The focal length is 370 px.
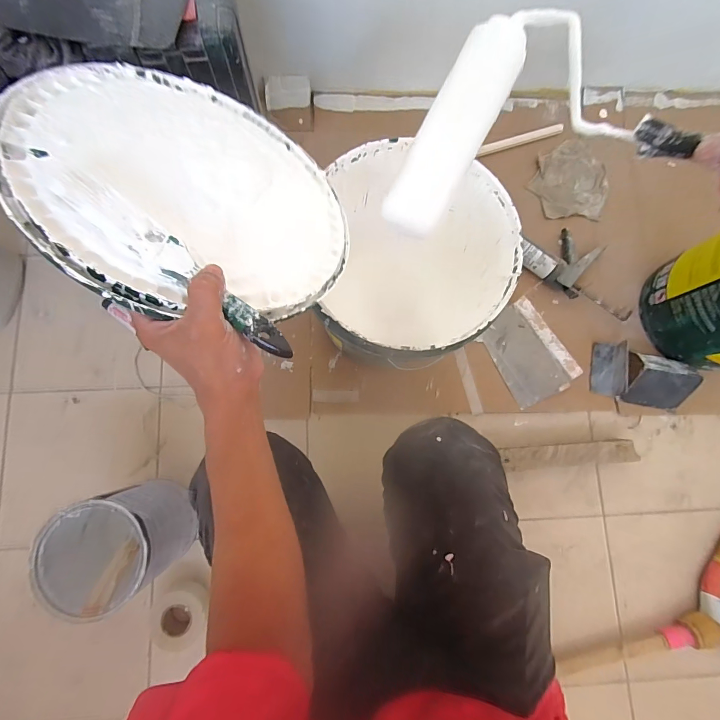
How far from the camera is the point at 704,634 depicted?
2.344 feet

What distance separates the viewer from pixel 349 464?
787 mm

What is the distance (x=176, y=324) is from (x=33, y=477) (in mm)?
782

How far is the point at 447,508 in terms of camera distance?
36.8 centimetres

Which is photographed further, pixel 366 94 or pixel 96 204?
pixel 366 94

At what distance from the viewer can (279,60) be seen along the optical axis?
32.23 inches

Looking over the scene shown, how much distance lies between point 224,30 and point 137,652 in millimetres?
1044

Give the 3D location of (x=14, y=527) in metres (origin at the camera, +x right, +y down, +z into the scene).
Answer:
(-0.709, 0.343, 0.735)

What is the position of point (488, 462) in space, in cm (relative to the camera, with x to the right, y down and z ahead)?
(13.3, 10.8, 38.9)

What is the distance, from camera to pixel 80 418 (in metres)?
0.775

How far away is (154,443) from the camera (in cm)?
76.2

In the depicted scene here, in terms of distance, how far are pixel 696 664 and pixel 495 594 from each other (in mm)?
655

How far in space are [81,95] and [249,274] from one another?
8.51 inches

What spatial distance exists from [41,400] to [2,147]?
27.93 inches

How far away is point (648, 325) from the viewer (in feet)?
2.772

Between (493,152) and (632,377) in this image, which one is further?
(493,152)

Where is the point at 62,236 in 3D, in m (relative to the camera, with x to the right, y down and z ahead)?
(-0.211, -0.087, 0.256)

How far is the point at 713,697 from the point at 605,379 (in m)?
0.640

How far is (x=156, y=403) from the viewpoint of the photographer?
2.514 feet

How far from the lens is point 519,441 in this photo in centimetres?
80.3

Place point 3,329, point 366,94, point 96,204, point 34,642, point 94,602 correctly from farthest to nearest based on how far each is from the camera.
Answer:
point 366,94 → point 3,329 → point 34,642 → point 94,602 → point 96,204

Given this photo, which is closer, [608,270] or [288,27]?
[288,27]

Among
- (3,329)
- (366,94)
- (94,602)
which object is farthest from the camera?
(366,94)
